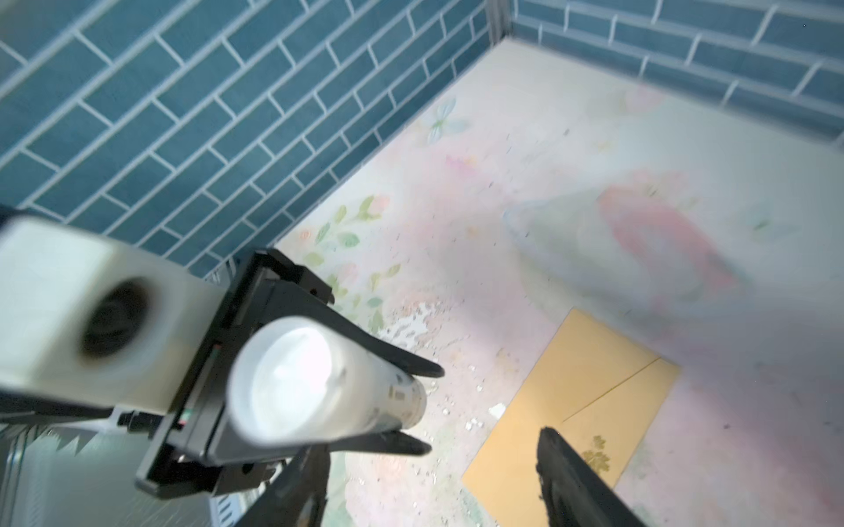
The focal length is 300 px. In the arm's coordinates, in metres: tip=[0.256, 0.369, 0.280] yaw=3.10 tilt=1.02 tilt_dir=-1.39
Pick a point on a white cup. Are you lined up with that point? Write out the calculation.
White cup: pixel (320, 379)
Going straight down, the gripper lands at: (511, 453)
Gap right in the image ~ -0.011 m
Gap up in the image ~ 0.013 m
Image right, in the arm's axes = (cos(yaw), sin(yaw)) = (cos(3.10), sin(3.10)) = (-0.999, 0.042)
Image up, in the arm's axes = (-sin(yaw), cos(yaw)) = (-0.042, -0.999)
Move = gap right * image right + gap up * image up = -0.011 * (-0.999, 0.042) + 0.013 * (-0.042, -0.999) = (0.010, -0.013) m
Target = tip + move = (0.256, 0.369) + (0.010, -0.013) = (0.266, 0.356) m
Distance to move = sqrt(0.010**2 + (-0.013)**2) = 0.016 m
Lined up (within 0.02 m)? 0.016 < 0.02, so yes
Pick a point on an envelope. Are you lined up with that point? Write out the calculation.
Envelope: pixel (585, 388)
Going straight down, the gripper lands at: (511, 453)
Gap right in the image ~ 0.085 m
Gap up in the image ~ 0.056 m
Image right, in the arm's axes = (cos(yaw), sin(yaw)) = (cos(3.10), sin(3.10)) = (-0.999, 0.042)
Image up, in the arm's axes = (-sin(yaw), cos(yaw)) = (-0.042, -0.999)
Move = gap right * image right + gap up * image up = 0.085 * (-0.999, 0.042) + 0.056 * (-0.042, -0.999) = (-0.087, -0.052) m
Target = tip + move = (0.256, 0.369) + (-0.087, -0.052) = (0.169, 0.317) m
Distance to move = sqrt((-0.087)**2 + (-0.052)**2) = 0.101 m
Lined up (within 0.02 m)? 0.101 >= 0.02, so no
